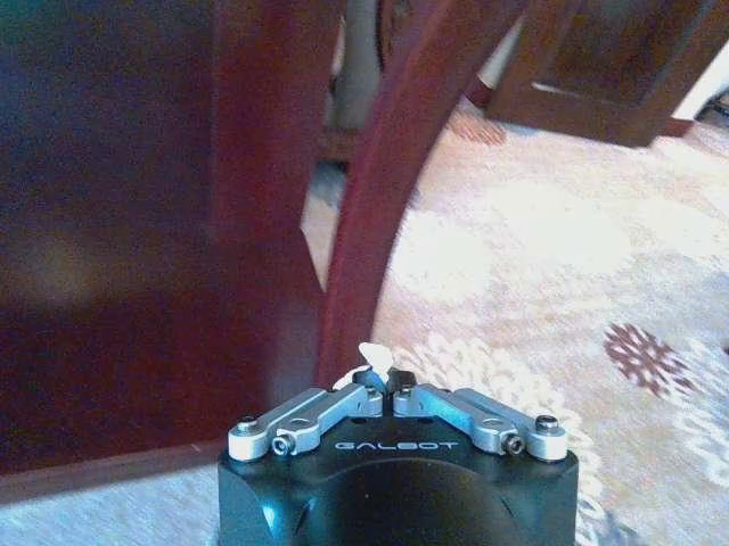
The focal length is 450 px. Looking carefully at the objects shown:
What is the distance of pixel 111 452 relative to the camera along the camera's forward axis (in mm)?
506

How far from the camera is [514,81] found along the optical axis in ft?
4.760

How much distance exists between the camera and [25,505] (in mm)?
494

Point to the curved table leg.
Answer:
(382, 193)

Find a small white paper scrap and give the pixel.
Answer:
[375, 356]
